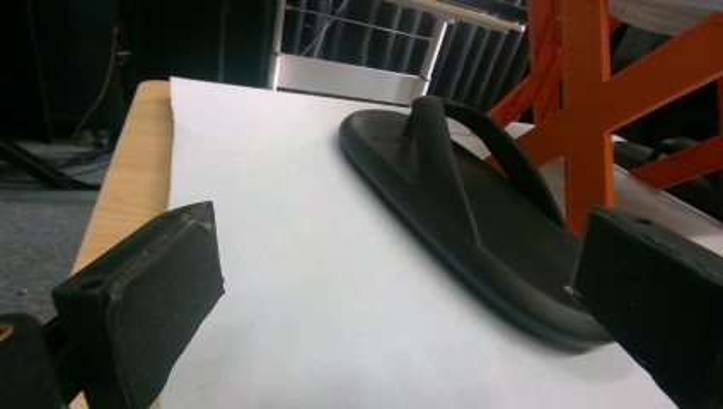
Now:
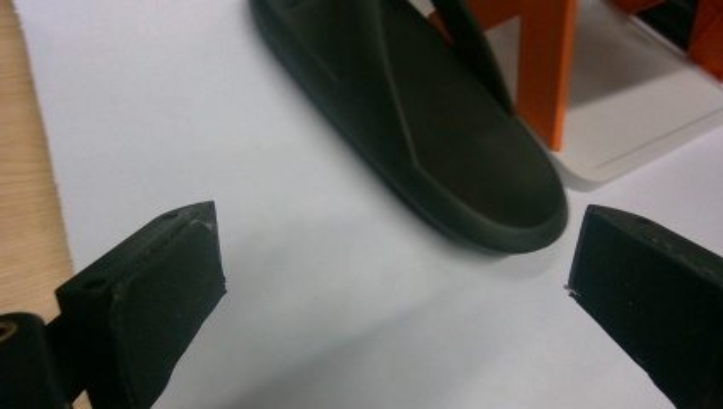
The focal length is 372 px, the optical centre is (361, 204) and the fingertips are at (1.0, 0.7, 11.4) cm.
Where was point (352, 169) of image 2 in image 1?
[416, 255]
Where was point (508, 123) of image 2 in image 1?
[562, 235]
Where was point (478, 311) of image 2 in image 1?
[551, 401]
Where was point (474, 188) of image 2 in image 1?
[536, 272]
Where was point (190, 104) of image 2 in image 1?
[282, 188]
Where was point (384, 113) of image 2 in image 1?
[450, 201]
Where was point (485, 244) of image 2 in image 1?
[543, 320]
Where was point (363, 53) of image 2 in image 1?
[434, 159]
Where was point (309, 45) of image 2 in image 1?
[389, 159]
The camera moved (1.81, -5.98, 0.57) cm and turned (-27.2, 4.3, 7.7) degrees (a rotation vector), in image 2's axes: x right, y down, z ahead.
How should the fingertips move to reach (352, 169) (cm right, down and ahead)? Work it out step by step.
Same point in image 1: (416, 255)
Lens distortion: small
Corrected for the turn = (416, 255) rotated by (27.2, -4.3, -7.7) degrees = (384, 67)
Parallax in y = 67 - 169 = -102 px
Pixels from centre = 67 - 204 = -137 px
Depth = (focal length · move down - pixels from centre · move ahead) / parallax = (372 · (-5.98) - (-137) · 0.57) / (-102) = (-2224.56 - (-78.09)) / (-102) = -2146.47 / (-102) = 21.0 cm
Right of the camera = (x - centre x) · depth / focal length = (352 - 361) · 21.0 / 372 = -0.5 cm
Down from the camera = (y - centre y) · depth / focal length = (169 - 204) · 21.0 / 372 = -2.0 cm
From the fingertips = (right, down, depth) - fingertips = (-0.5, -2.0, 21.0) - (1.0, 0.7, 11.4) = (-1.5, -2.7, 9.6) cm
Is that point where the fingertips would close? no
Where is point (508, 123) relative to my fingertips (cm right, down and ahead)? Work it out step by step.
Same point in image 1: (562, 235)
Lens distortion: small
Corrected for the turn = (562, 235) rotated by (27.2, -4.3, -7.7) degrees = (534, 25)
Parallax in y = 25 - 123 = -98 px
Pixels from centre = 25 - 204 = -179 px
Depth = (focal length · move down - pixels from centre · move ahead) / parallax = (372 · (-5.98) - (-179) · 0.57) / (-98) = (-2224.56 - (-102.03)) / (-98) = -2122.53 / (-98) = 21.7 cm
Right of the camera = (x - centre x) · depth / focal length = (508 - 361) · 21.7 / 372 = 8.6 cm
Down from the camera = (y - centre y) · depth / focal length = (123 - 204) · 21.7 / 372 = -4.7 cm
From the fingertips = (right, down, depth) - fingertips = (8.6, -4.7, 21.7) - (1.0, 0.7, 11.4) = (7.6, -5.4, 10.3) cm
Is that point where the fingertips would close? no
